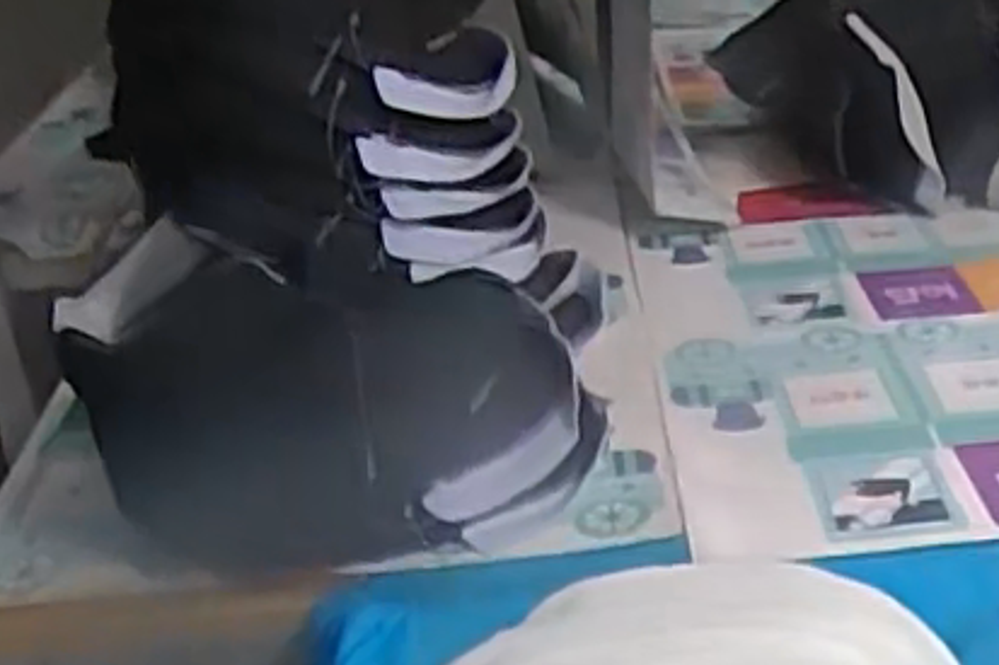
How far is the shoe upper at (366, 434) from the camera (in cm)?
77.2
